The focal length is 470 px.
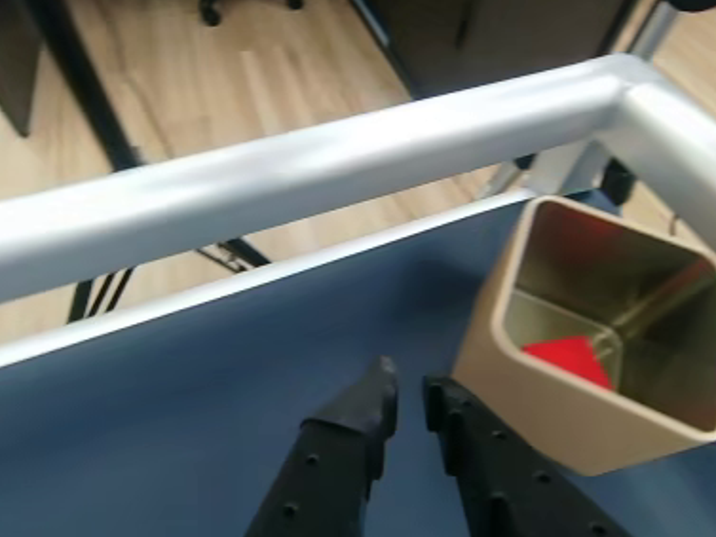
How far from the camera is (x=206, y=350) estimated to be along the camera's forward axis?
232 millimetres

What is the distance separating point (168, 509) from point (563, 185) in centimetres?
25.5

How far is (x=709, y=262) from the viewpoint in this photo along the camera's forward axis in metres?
0.197

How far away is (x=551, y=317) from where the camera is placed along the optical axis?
0.245 meters

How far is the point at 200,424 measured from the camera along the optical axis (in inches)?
8.64

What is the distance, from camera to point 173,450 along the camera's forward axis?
0.215 meters

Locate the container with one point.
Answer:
[578, 425]

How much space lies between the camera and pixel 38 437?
0.214 meters

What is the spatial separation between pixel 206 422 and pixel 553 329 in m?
0.171

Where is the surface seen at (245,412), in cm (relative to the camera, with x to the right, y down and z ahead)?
(-5.1, 6.5, 22.2)

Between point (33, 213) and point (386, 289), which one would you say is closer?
point (33, 213)

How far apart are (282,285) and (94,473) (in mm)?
114

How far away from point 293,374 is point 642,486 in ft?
0.522

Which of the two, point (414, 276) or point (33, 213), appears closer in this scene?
point (33, 213)

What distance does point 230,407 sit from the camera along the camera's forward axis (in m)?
0.223

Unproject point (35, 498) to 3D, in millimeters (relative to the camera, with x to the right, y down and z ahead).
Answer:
(-136, 96, 206)

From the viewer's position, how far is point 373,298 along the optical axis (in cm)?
24.7
